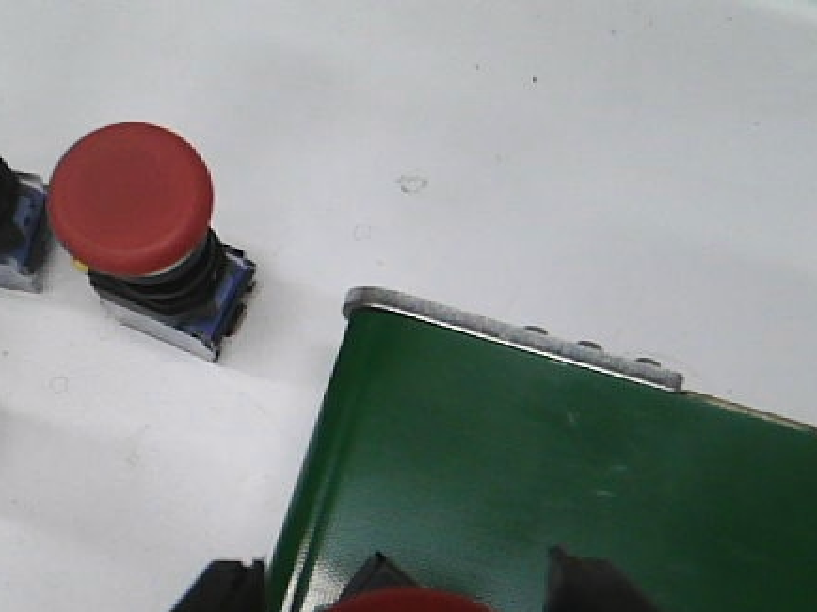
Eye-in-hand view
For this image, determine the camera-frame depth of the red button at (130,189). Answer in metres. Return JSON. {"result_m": 0.216}
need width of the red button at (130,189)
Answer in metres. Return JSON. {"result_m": 0.037}
